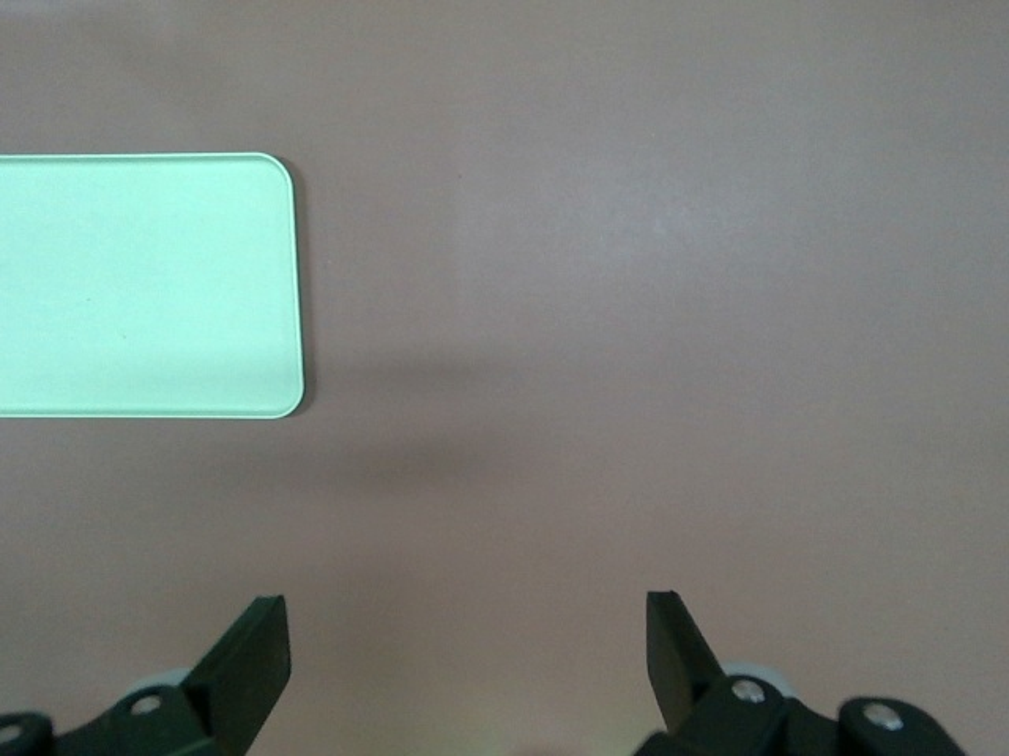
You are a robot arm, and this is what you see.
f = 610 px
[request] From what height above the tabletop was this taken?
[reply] Around 61.5 centimetres.
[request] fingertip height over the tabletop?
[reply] Around 46.4 centimetres.
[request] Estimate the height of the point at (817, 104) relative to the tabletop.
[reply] Around 0.0 centimetres.
